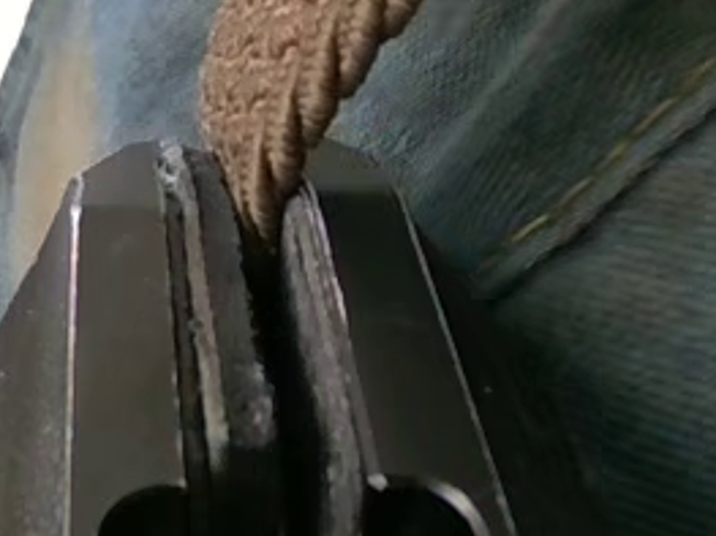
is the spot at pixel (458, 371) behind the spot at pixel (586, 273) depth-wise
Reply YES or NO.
NO
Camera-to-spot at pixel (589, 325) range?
3.4 in
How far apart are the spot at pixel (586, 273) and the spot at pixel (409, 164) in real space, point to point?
1.0 in
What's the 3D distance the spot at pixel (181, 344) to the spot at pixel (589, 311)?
1.5 in
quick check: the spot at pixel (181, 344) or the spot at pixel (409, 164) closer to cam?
the spot at pixel (181, 344)
